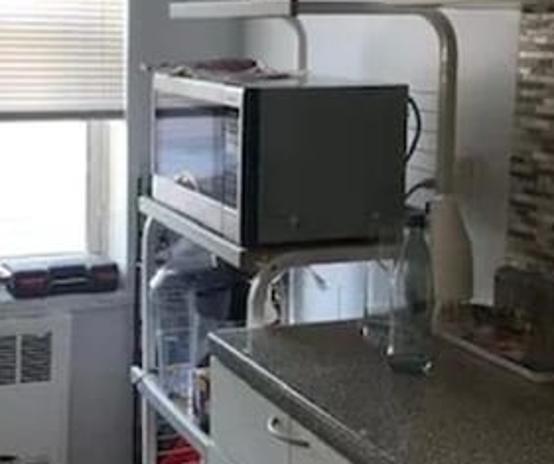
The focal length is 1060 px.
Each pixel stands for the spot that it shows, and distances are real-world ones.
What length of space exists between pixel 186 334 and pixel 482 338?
0.92m

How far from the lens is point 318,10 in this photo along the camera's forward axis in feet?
6.23

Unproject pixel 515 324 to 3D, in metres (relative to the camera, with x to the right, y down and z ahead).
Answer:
(0.40, 0.15, 1.85)

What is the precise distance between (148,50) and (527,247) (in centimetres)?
145

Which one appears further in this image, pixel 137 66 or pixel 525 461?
pixel 137 66

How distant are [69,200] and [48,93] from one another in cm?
37

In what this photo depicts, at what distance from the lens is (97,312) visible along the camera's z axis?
3102 mm

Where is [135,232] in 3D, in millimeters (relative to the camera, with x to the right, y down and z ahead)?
(-414, 0, 3080)

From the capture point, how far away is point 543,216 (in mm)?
1978

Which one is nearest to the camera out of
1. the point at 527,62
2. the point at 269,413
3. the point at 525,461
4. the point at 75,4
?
the point at 525,461

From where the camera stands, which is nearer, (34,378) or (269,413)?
(269,413)

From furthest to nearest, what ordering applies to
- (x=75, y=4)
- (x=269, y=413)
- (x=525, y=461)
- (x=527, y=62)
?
(x=75, y=4), (x=527, y=62), (x=269, y=413), (x=525, y=461)

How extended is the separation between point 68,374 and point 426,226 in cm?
150

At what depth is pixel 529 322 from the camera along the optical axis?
180cm

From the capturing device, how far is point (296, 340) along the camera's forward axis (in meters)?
1.83

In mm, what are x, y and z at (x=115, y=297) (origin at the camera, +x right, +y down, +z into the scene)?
(-475, 191, 3108)

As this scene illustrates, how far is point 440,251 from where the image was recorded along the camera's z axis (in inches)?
74.7

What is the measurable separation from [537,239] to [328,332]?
0.43 meters

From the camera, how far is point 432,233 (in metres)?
1.90

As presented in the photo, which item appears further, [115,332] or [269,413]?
[115,332]

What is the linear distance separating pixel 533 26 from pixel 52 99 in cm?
148

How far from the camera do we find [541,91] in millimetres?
1961

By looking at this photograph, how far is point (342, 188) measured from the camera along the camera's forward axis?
1.98 m
